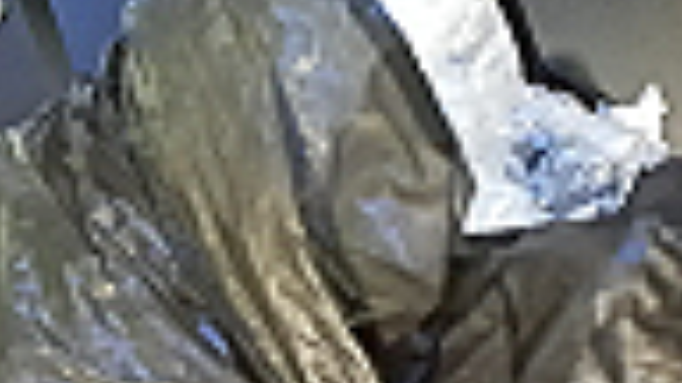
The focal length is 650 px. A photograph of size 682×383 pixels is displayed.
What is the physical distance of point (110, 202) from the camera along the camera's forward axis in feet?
0.491

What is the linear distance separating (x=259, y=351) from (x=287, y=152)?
0.039m

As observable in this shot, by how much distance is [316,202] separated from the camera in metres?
0.128

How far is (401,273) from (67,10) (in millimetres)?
360

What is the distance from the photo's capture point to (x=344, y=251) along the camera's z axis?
12.6 cm

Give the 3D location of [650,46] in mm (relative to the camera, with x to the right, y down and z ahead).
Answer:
(256, -120, 529)

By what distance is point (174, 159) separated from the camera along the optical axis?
5.24 inches

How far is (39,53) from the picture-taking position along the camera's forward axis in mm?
402

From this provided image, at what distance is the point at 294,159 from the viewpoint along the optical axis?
5.11 inches

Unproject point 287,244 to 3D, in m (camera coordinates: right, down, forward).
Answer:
(-0.010, 0.010, 0.125)

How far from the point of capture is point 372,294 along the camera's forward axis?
12.5 centimetres

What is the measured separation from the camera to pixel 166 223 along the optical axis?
131mm

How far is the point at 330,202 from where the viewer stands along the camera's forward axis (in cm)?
12.8

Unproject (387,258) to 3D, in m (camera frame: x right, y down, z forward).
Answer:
(0.009, 0.013, 0.127)

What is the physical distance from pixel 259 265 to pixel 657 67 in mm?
504
